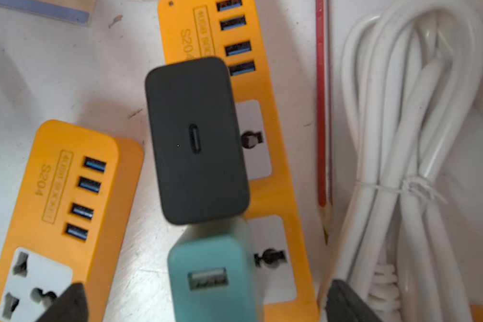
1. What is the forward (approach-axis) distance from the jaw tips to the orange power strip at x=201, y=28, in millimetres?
98 millimetres
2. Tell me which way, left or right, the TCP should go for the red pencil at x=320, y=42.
Right
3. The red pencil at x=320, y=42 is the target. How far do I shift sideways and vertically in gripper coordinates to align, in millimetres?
Right 60 millimetres; up 42 millimetres
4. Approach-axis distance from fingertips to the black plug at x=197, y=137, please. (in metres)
0.026 metres
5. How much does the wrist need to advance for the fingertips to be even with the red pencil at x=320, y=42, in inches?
4.5 inches
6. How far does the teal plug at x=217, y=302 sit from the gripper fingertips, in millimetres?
6 millimetres
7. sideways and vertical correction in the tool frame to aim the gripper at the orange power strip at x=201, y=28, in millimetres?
Left 5 millimetres; up 53 millimetres
